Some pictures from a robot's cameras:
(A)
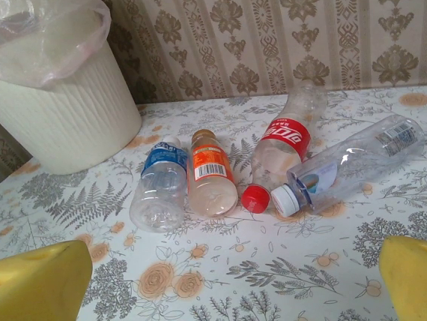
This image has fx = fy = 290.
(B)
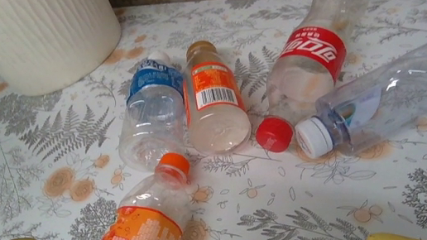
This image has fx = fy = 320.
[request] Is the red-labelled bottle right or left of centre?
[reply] right
